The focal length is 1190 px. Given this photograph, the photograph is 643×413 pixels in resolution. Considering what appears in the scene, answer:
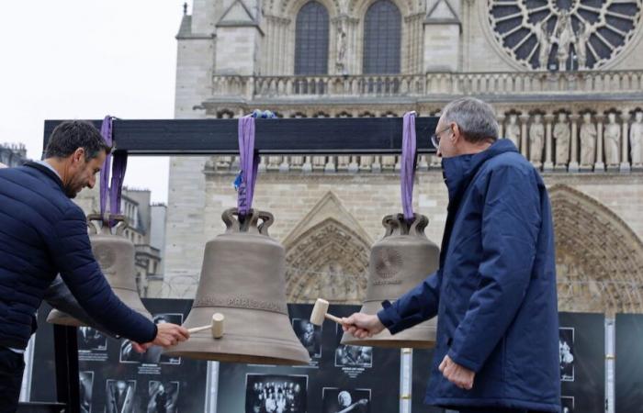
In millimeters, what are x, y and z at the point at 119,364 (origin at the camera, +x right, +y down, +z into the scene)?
(-1756, 1380, 10352)

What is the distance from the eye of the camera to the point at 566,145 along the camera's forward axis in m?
21.1

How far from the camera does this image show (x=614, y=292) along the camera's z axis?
21.0 m

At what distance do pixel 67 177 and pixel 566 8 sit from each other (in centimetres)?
1919

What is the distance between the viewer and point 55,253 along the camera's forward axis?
4.17 meters

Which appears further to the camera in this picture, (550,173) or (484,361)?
(550,173)

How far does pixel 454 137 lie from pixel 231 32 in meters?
18.8

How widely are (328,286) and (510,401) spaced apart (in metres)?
18.5

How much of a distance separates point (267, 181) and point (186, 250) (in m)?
2.19

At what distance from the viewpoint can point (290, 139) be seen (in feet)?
19.4

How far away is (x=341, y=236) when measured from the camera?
21875 millimetres

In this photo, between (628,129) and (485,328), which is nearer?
(485,328)

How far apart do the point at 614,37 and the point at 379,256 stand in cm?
1776

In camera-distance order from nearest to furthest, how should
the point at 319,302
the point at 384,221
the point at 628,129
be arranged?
the point at 319,302 → the point at 384,221 → the point at 628,129

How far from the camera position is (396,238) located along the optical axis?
5.69 metres

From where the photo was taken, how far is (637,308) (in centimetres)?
2072

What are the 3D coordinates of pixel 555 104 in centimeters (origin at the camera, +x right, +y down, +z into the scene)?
(417, -183, 2122)

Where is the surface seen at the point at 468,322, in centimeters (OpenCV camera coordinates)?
(46, 37, 374)

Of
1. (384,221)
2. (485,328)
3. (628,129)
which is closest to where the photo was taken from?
(485,328)

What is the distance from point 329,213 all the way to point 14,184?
17.6m

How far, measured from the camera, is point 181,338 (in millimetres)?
4656

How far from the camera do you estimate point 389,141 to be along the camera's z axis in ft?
19.2

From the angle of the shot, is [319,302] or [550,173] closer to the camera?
[319,302]
